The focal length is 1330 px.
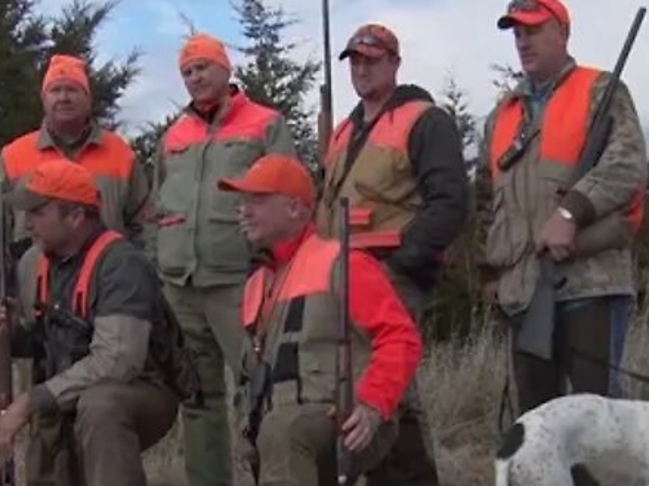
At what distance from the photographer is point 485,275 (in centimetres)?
610

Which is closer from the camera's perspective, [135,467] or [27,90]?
[135,467]

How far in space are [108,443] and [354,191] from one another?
159 centimetres

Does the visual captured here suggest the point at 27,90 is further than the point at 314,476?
Yes

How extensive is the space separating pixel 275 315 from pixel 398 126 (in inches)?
46.9

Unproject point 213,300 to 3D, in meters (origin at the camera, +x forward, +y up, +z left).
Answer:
(6.33, -0.27, 0.53)

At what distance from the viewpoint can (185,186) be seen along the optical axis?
627 cm

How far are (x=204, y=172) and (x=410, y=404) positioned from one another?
1436 mm

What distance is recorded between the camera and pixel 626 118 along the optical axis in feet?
18.5

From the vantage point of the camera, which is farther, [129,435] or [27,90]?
[27,90]

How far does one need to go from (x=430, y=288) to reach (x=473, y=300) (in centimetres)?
350

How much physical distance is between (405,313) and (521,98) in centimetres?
132

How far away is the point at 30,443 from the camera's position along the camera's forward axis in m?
6.44

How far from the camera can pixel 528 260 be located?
561cm

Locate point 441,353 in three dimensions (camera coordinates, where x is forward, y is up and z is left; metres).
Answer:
(9.07, -0.75, -0.79)

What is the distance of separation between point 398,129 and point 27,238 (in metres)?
1.82

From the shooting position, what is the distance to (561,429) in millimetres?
4911

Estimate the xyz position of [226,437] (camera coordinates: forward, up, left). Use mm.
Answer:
(6511, -959, 479)

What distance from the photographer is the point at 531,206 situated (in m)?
5.64

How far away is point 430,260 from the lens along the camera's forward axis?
5761mm

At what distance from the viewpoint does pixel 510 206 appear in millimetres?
5711
